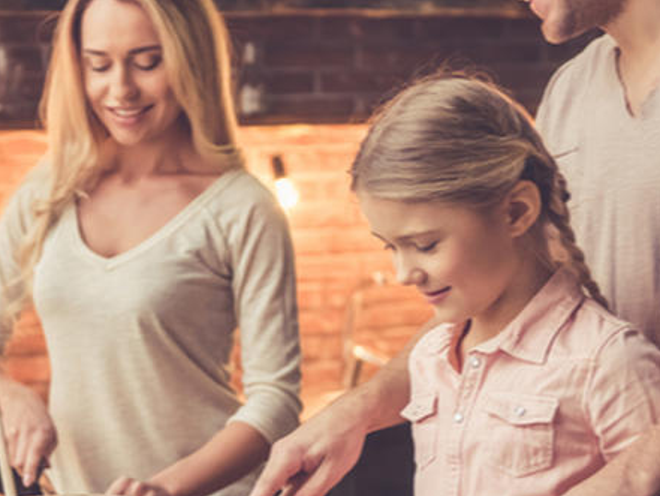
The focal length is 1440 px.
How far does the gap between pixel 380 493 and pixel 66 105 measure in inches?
67.1

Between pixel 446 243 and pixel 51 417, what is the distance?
3.62 ft

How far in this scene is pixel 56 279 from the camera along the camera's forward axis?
2.38 m

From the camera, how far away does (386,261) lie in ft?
15.0

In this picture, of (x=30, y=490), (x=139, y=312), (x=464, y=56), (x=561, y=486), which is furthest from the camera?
(x=464, y=56)

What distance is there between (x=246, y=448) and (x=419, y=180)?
0.86 m

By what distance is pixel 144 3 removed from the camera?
2324 mm

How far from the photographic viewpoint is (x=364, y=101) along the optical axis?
4.47 m

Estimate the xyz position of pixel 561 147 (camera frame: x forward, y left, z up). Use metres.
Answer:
(1.74, -0.28, 0.12)

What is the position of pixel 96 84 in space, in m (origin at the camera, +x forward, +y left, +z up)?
(2.37, 0.38, 0.27)

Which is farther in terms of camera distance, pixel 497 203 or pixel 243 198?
pixel 243 198

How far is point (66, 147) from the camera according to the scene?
2.50 m

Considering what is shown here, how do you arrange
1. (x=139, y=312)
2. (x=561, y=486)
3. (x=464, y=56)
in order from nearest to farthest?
(x=561, y=486), (x=139, y=312), (x=464, y=56)

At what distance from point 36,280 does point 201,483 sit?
1.68 feet

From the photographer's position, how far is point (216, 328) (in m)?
2.37

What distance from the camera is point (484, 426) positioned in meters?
1.51

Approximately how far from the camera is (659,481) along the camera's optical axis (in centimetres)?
126

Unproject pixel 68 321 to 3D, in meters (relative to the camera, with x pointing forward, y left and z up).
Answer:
(2.36, 0.43, -0.12)

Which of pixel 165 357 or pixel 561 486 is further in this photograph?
pixel 165 357

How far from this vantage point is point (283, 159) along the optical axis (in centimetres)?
443

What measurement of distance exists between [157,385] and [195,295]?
0.51 ft

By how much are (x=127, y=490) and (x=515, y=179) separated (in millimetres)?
742

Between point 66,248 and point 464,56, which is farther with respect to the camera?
point 464,56
